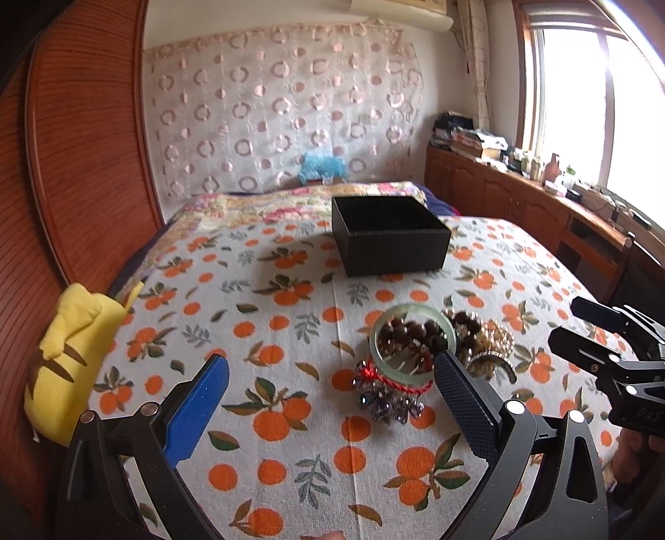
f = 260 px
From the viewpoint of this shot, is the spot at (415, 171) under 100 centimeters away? nope
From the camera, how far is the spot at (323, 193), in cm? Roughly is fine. Around 137 centimeters.
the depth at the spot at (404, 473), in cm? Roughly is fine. Depth: 13 centimeters.
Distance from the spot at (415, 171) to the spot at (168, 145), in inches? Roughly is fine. Approximately 87 inches.
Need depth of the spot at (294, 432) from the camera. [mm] It's about 155 millimeters away.
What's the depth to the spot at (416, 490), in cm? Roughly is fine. The camera is 12 centimeters from the spot at (416, 490).
